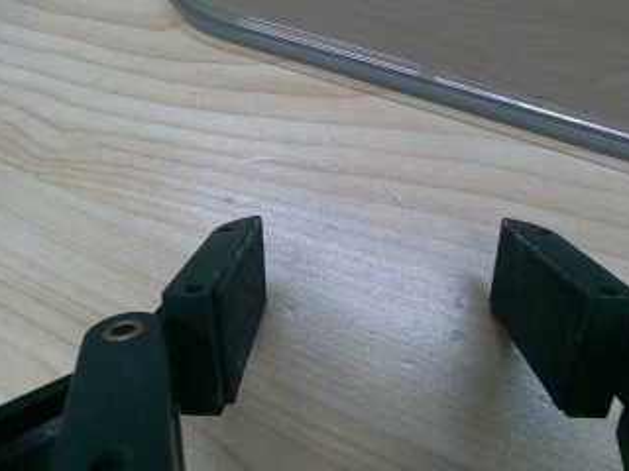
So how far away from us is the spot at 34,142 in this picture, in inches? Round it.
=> 5 inches
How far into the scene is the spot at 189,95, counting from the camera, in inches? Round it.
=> 6 inches
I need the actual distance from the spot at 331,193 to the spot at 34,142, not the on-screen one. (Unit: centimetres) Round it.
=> 9 centimetres
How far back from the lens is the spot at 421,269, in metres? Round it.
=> 0.11 metres
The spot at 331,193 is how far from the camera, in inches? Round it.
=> 5 inches
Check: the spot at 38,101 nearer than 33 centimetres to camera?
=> Yes
